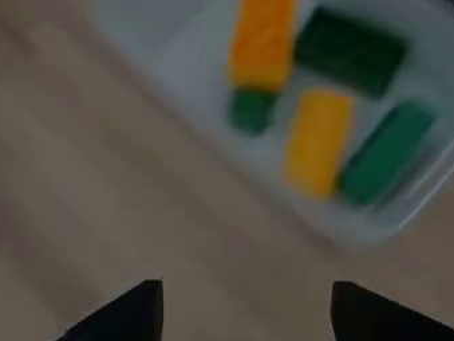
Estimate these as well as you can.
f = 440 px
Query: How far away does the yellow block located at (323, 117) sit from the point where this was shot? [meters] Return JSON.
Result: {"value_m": 0.251}
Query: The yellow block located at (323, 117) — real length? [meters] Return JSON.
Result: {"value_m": 0.061}
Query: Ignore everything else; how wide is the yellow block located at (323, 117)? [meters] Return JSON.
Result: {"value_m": 0.031}
